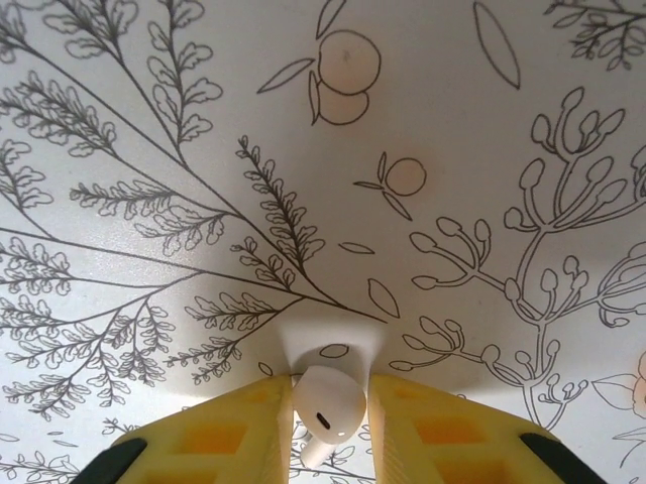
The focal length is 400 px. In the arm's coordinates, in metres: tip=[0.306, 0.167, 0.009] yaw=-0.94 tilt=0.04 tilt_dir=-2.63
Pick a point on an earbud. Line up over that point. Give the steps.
Earbud: at (328, 398)
Spot straight below the gripper: (330, 391)
Offset right in the image: about -0.001 m
Offset up in the image: about 0.006 m
Image right, in the arm's axes = (cos(yaw), sin(yaw)) = (cos(-0.94), sin(-0.94)) = (0.590, -0.808)
Image up, in the arm's axes = (-sin(yaw), cos(yaw)) = (0.808, 0.590)
Move = offset right * image right + offset up * image up = -0.001 * (0.590, -0.808) + 0.006 * (0.808, 0.590) = (0.004, 0.004) m
Goal = tip + move = (0.306, 0.167) + (0.004, 0.004) = (0.310, 0.171) m
Length of the move = sqrt(0.004^2 + 0.004^2) = 0.006 m
Already lined up (within 0.02 m)? 0.006 < 0.02, so yes
